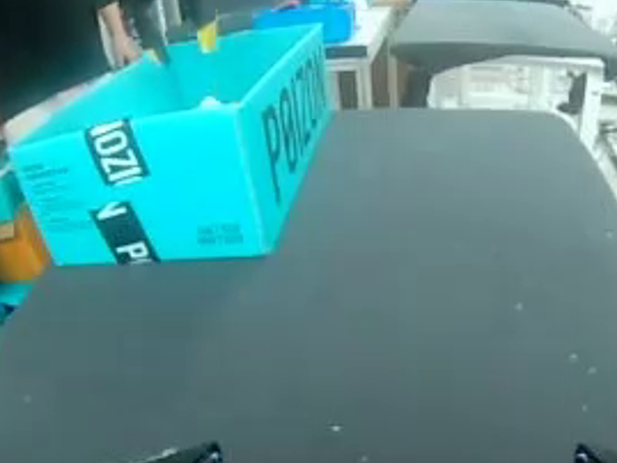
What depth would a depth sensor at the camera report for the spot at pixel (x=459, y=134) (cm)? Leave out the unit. 67.5
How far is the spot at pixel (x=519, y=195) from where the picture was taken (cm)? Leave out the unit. 51.8
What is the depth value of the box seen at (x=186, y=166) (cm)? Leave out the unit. 42.2
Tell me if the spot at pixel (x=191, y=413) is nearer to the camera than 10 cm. nope
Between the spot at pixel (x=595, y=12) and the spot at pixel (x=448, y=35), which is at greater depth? spot at pixel (x=595, y=12)
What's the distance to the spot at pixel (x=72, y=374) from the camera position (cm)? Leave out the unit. 37.5
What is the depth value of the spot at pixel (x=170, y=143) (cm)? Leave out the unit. 41.1
